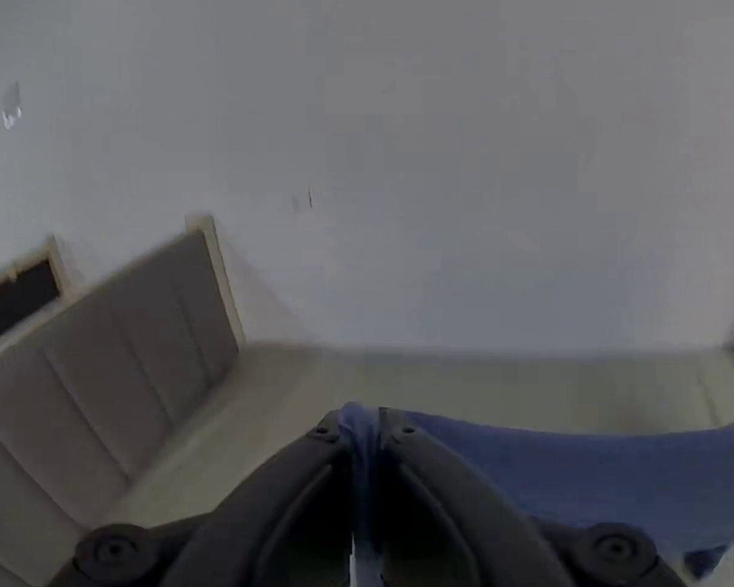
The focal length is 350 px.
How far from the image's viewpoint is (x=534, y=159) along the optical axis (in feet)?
1.879

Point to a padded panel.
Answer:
(65, 369)

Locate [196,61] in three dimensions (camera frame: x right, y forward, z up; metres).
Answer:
(-0.394, 0.608, 0.528)

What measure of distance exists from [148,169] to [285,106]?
460mm

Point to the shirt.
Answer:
(665, 473)

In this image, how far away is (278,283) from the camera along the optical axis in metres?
0.859

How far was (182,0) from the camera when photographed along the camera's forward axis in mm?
533

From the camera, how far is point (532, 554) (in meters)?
0.046

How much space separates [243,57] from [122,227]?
2.244 feet

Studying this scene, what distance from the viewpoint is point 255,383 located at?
2.424 ft

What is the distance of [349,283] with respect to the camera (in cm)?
80.8

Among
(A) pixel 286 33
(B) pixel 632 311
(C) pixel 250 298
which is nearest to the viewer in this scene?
(A) pixel 286 33

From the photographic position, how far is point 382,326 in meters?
0.846

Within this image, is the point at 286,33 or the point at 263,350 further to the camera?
the point at 263,350

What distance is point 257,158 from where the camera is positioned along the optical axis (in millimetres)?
703

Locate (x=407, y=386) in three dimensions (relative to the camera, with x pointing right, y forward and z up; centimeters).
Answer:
(8.3, 68.9, -19.1)

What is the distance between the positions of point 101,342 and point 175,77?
62.3cm

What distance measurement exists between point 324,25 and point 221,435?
32.48 inches

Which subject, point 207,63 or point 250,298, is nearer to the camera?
point 207,63
